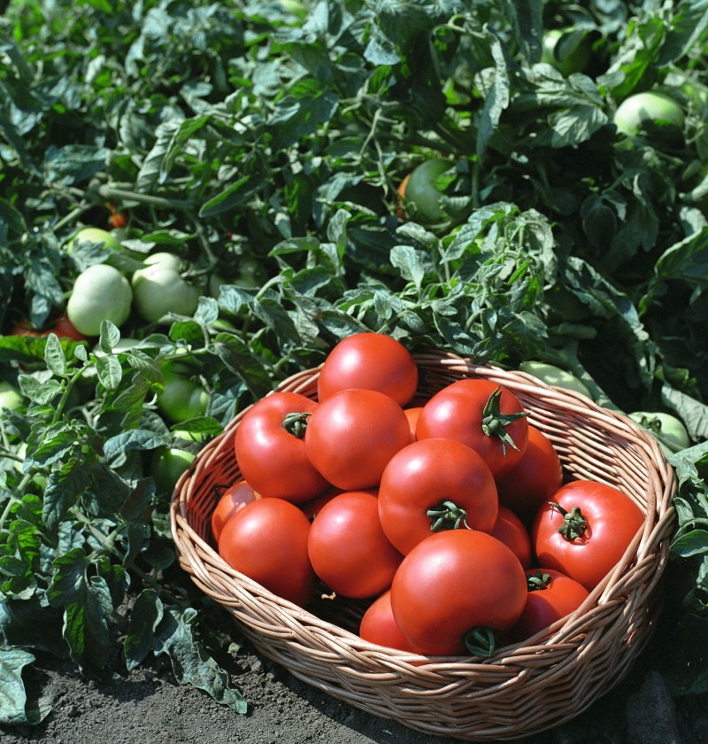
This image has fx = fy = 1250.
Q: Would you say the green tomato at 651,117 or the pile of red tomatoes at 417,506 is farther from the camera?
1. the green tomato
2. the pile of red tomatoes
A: 1
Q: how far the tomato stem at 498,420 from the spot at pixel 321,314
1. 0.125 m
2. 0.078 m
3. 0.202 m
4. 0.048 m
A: 3
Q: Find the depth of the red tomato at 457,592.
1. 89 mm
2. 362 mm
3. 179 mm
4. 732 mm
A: 4
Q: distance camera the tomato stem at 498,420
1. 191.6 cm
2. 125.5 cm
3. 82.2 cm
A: 3
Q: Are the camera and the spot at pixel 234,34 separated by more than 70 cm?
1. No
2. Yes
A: 2
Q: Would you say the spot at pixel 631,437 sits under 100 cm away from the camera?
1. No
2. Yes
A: 2
